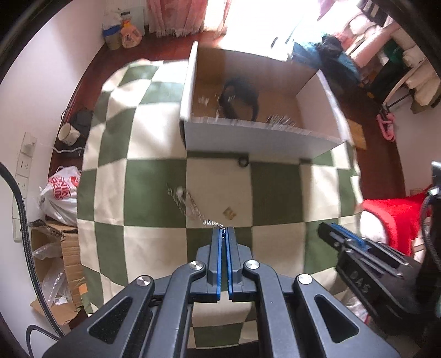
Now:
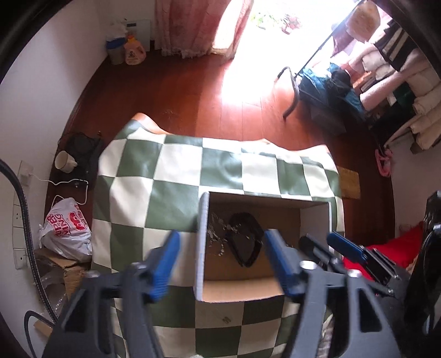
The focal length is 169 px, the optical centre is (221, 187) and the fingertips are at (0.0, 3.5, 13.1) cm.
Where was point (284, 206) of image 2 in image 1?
[279, 91]
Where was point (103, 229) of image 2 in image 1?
[96, 131]
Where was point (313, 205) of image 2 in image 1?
[306, 82]
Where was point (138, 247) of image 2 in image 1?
[128, 122]
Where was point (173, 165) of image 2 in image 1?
[170, 74]
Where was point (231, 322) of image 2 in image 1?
[236, 218]
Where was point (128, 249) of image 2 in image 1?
[117, 134]
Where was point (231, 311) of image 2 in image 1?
[234, 195]
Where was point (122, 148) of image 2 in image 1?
[124, 72]
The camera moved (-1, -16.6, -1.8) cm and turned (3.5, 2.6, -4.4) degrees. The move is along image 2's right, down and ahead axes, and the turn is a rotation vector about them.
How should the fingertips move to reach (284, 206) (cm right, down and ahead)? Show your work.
Match in image 1: (279, 91)
Lens distortion: too large to triangulate
Estimated depth ~ 24.3 cm
Right of the camera ~ 9.5 cm
Down from the camera ~ 2.9 cm
From the fingertips = (right, down, depth) - fingertips = (9.5, 2.9, 24.3) - (0.0, 3.5, 13.1) = (9.5, -0.6, 11.2) cm
Would closing now pinch that exact spot? no
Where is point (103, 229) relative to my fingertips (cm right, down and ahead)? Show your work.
Match in image 1: (96, 131)
Lens distortion: too large to triangulate
Estimated depth ~ 23.0 cm
Right of the camera ~ -20.1 cm
Down from the camera ~ 7.1 cm
From the fingertips = (right, down, depth) - fingertips = (-20.1, 7.1, 23.0) - (0.0, 3.5, 13.1) = (-20.1, 3.6, 9.9) cm
Would closing now pinch that exact spot? no
